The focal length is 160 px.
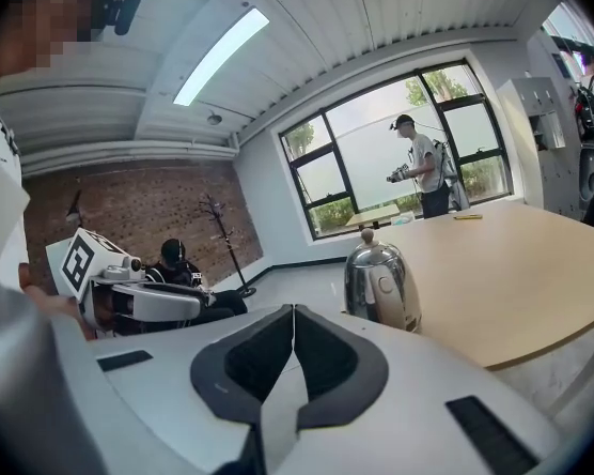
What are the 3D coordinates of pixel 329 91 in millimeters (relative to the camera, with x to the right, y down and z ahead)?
(499, -2171, 1869)

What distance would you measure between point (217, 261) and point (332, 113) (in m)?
3.153

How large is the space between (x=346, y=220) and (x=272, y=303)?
178.8 cm

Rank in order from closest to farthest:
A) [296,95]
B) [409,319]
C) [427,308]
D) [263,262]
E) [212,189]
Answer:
[409,319] → [427,308] → [296,95] → [212,189] → [263,262]

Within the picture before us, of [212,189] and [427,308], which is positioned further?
[212,189]

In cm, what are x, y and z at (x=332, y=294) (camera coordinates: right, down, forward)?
(44.1, 70.9, 193.2)

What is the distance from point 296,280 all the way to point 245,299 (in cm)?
91.0

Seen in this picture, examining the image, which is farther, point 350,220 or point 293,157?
point 293,157

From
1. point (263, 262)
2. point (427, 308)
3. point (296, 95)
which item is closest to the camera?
point (427, 308)

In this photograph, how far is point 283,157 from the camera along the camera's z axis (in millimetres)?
2726

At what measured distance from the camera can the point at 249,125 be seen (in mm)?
2533

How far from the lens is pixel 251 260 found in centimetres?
321.2

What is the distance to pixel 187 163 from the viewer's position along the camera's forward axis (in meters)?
2.265

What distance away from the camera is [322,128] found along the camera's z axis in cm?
239.2

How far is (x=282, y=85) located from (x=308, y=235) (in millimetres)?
2511

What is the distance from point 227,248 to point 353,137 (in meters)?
2.854

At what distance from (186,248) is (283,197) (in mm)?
1835

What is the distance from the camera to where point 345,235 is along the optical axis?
2.697 meters

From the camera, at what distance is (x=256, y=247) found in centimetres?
339.6

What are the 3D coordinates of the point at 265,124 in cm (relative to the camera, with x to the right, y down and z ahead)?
(-54.6, -195.6, 241.1)

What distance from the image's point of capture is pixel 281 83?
175.7 centimetres

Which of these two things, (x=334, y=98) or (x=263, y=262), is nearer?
(x=334, y=98)

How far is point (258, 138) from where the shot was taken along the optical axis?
8.902ft
